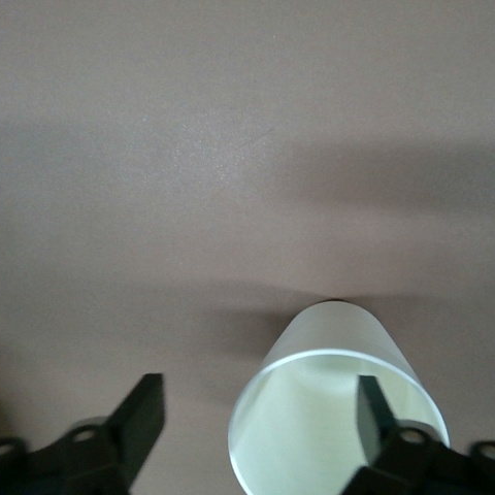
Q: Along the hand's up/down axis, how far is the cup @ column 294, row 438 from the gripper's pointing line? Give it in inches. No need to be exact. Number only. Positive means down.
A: +1
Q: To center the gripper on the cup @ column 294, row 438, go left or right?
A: right
